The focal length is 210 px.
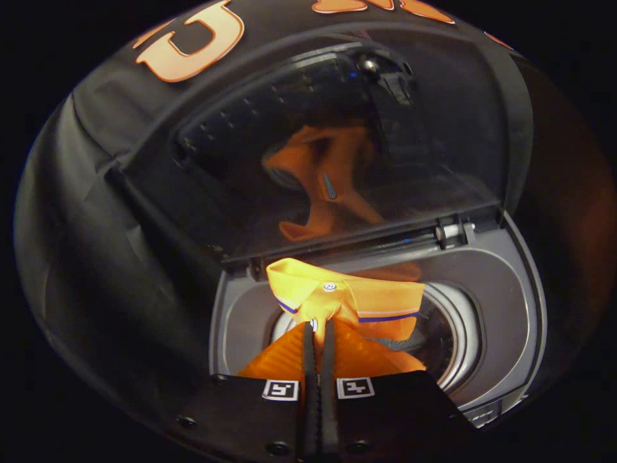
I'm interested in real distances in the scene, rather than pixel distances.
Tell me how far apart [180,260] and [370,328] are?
62.5 centimetres

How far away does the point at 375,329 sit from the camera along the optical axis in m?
0.131

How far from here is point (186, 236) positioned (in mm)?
587

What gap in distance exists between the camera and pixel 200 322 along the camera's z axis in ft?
1.845

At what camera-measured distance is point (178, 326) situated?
0.487m

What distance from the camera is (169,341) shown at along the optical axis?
43.6 centimetres

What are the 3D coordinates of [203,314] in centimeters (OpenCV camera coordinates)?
(-36.4, 32.3, 58.5)

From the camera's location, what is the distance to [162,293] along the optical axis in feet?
1.578

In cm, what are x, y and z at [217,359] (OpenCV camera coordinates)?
(-13.0, 20.1, 21.1)

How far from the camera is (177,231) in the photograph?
55.9 centimetres

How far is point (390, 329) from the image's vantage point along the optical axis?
0.130 m

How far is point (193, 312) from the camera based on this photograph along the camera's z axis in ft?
1.814

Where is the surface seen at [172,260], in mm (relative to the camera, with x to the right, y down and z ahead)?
(-425, 100, 536)
